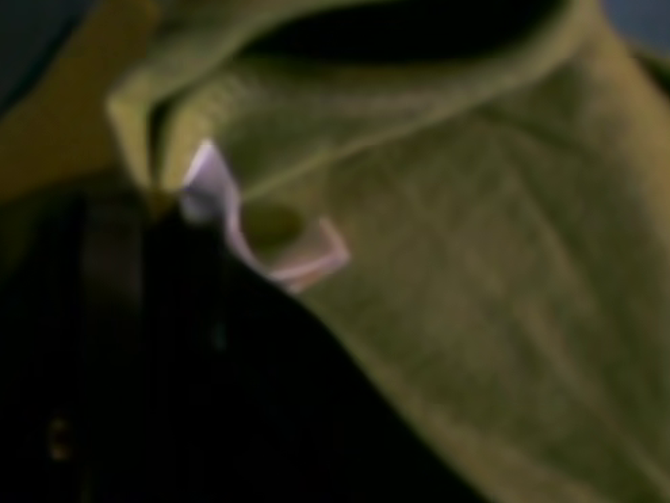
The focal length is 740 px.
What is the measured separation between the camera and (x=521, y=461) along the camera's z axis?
184mm

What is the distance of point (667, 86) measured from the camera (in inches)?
8.43

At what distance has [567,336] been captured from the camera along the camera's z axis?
0.621 feet

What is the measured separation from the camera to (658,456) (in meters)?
0.192

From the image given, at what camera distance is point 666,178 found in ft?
0.644

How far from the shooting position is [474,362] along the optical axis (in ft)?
0.602
